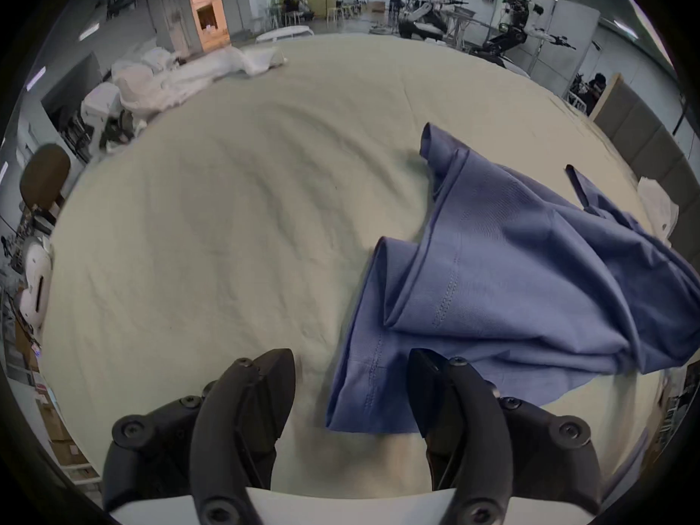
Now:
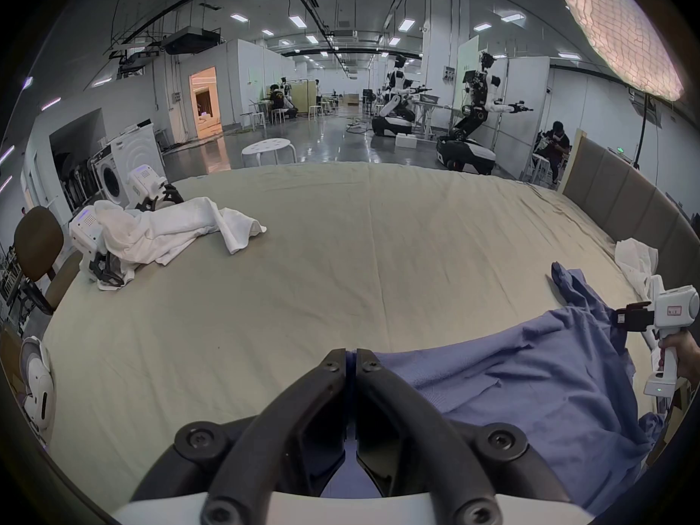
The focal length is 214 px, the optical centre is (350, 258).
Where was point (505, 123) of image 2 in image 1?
[544, 53]
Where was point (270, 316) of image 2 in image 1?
[285, 96]
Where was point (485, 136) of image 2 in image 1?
[522, 60]
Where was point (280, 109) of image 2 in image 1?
[294, 12]
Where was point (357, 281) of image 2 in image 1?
[377, 80]
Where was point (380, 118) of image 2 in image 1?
[407, 23]
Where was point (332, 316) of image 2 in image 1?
[351, 93]
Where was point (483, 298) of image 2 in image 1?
[506, 119]
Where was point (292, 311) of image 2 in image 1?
[309, 92]
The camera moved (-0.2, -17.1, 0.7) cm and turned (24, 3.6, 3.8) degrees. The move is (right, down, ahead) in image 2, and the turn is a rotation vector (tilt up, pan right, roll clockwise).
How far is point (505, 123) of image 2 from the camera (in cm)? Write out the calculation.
Match in image 1: (544, 53)
Lens distortion: too large to triangulate
Depth: about 210.6 cm
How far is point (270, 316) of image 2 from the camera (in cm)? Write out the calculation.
Match in image 1: (285, 96)
Lens distortion: too large to triangulate
Depth: about 26.1 cm
